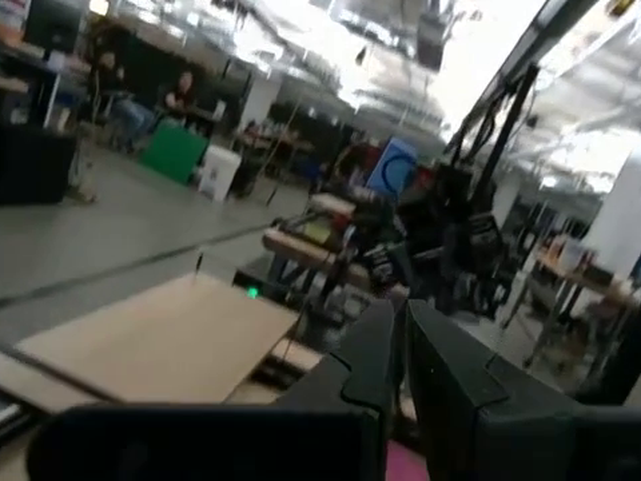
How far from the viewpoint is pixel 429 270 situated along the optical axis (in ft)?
1.847

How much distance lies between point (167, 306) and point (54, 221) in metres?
3.412

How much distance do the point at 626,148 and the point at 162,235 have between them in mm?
4824

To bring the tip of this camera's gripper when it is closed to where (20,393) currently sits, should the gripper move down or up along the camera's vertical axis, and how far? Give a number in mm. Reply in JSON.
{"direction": "down", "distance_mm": 108}

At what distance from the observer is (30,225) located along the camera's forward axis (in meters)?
3.283

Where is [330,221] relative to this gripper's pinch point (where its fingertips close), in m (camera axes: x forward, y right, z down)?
(2.274, 0.039, -0.126)

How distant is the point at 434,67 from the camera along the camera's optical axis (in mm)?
4645

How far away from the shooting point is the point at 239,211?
546.6 centimetres

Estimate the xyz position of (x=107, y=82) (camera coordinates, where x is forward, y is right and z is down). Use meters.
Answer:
(5.308, -2.466, -1.847)

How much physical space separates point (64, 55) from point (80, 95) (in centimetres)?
78.8

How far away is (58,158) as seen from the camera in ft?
11.922

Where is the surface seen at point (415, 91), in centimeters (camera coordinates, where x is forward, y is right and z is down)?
(477.3, 107.6, -166.9)

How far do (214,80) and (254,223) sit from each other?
185.0 cm

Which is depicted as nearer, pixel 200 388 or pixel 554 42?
pixel 200 388

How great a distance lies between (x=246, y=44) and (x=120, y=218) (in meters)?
2.669

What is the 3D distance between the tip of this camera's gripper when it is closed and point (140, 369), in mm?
431

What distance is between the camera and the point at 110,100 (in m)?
5.322

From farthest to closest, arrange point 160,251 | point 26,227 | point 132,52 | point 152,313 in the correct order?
point 132,52, point 160,251, point 26,227, point 152,313

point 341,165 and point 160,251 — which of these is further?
point 341,165

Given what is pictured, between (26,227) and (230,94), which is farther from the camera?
(230,94)

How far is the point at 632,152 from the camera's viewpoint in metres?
4.065

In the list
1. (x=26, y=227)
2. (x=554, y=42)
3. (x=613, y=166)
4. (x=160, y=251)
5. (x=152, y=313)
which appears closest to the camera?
(x=152, y=313)

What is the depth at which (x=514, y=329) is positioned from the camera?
4929 mm

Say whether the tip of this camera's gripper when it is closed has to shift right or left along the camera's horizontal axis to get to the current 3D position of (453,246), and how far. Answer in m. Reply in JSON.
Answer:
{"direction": "right", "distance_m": 0.148}

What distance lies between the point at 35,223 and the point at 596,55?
15.403ft

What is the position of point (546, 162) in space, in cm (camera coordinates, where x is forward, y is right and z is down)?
(459.7, 253.0, -87.6)

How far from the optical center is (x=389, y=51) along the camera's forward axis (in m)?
4.780
